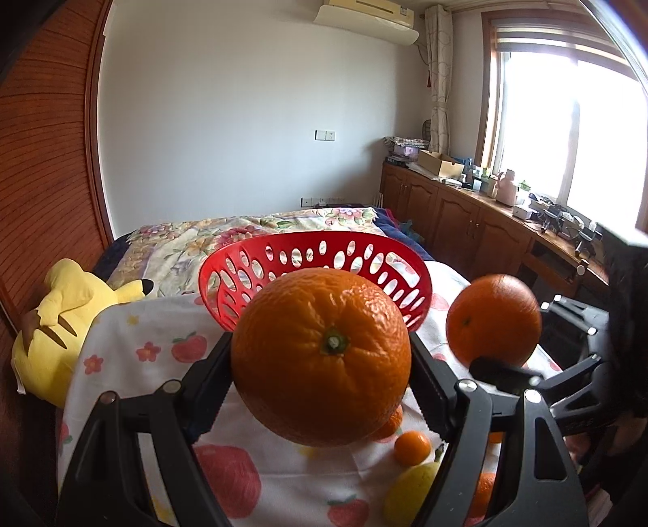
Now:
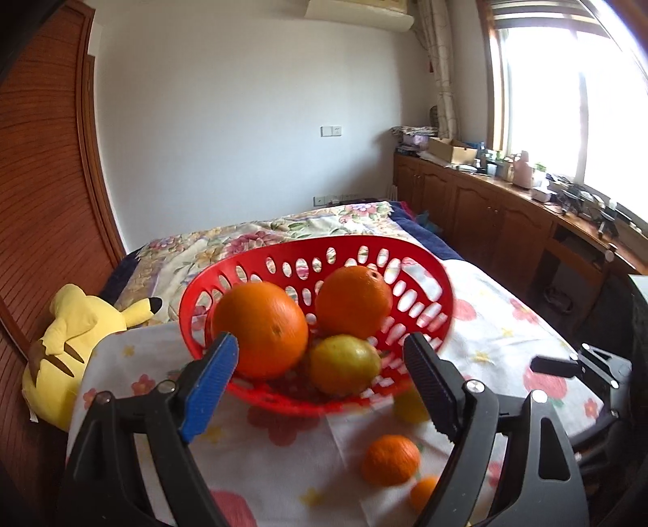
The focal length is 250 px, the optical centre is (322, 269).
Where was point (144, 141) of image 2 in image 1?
[142, 127]
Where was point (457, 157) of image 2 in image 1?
[444, 171]
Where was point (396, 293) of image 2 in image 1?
[379, 281]
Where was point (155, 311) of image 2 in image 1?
[146, 293]
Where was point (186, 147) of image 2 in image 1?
[182, 137]
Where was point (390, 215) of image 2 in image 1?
[374, 221]
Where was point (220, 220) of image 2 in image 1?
[207, 213]
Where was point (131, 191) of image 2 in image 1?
[124, 176]
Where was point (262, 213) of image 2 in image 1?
[249, 210]
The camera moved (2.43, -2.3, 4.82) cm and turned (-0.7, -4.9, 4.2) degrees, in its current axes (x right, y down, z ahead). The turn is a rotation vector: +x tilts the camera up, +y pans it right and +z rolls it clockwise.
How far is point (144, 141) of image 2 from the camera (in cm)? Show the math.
Match in image 1: (142, 127)
Lens distortion: too large to triangulate
Depth ≈ 138.2 cm
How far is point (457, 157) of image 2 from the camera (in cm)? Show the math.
Match in image 1: (444, 171)
Lens distortion: too large to triangulate
Depth ≈ 139.9 cm
